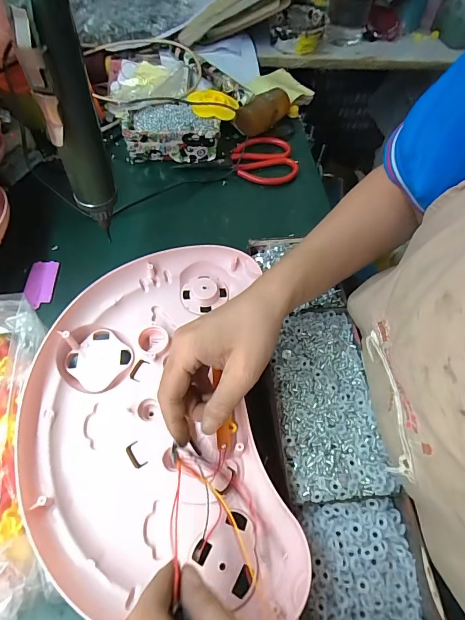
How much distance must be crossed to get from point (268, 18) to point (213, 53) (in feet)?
0.38

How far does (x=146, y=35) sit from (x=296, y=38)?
0.28 meters

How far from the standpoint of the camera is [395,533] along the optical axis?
312 millimetres

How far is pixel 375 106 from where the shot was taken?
0.80 metres

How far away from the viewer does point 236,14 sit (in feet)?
2.08

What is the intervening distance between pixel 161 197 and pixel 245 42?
405mm

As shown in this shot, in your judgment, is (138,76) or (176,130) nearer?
(176,130)

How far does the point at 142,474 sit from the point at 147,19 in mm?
761

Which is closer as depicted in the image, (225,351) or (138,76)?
(225,351)

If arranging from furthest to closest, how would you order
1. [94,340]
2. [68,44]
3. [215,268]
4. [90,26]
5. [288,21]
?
[288,21], [90,26], [215,268], [94,340], [68,44]

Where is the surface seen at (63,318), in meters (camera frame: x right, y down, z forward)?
(-0.170, 0.008, 0.366)

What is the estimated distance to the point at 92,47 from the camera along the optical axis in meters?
0.63

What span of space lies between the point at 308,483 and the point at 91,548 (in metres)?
0.18

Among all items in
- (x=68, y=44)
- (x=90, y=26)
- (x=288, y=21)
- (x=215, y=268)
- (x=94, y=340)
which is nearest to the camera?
(x=68, y=44)

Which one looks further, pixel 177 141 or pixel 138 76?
pixel 138 76

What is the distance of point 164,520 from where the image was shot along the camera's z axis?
311mm

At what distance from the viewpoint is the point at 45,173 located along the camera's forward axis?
19.78 inches

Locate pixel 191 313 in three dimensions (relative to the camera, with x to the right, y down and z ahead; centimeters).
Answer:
(-4.6, 0.3, 40.6)

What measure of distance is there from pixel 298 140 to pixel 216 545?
0.60 meters

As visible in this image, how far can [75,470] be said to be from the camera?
32.0 cm

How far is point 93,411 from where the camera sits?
348 mm

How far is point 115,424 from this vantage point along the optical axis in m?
0.34

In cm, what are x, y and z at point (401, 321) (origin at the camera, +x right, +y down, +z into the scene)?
(11.0, 0.7, 24.0)
